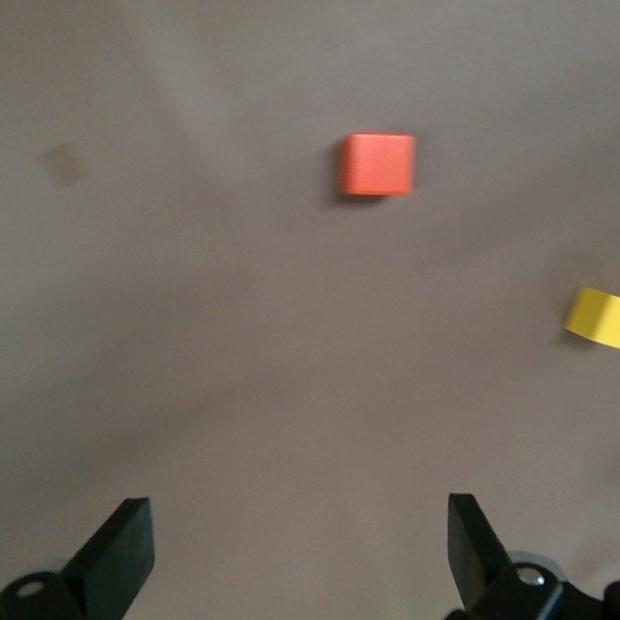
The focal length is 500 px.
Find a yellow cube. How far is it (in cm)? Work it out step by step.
Location: (609, 319)
Edges: (599, 344), (615, 296)
Apparent size = √((615 − 599)² + (344 − 296)²) = 51 px
True size ≈ 5.0 cm
Distance from the camera = focal length × true size / apparent size = 500 × 5.0 / 51 = 49.0 cm
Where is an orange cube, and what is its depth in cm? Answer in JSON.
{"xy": [379, 163], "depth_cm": 42.0}
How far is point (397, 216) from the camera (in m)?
0.47
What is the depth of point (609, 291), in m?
0.54
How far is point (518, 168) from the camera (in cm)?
48.8
